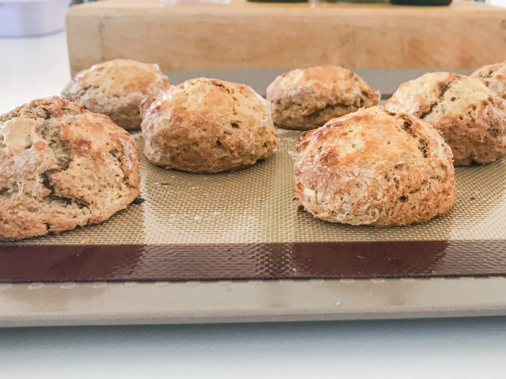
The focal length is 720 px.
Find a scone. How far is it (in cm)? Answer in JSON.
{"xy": [374, 170], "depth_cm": 32.3}
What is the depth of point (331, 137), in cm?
34.0
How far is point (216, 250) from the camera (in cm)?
30.5
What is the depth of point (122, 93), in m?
0.434
